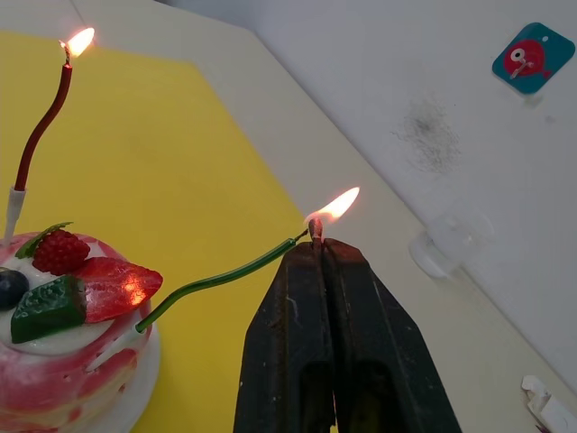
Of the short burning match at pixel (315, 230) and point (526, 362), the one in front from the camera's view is the short burning match at pixel (315, 230).
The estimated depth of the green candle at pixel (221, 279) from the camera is 11.9 cm.
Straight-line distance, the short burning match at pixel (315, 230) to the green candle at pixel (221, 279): 3.9 cm.
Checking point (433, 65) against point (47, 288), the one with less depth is point (47, 288).
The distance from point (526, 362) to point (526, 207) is 21.0 cm.
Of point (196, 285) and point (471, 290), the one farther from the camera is point (471, 290).
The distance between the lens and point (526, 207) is 48.0 cm.
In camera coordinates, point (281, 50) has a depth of 73.1 cm.
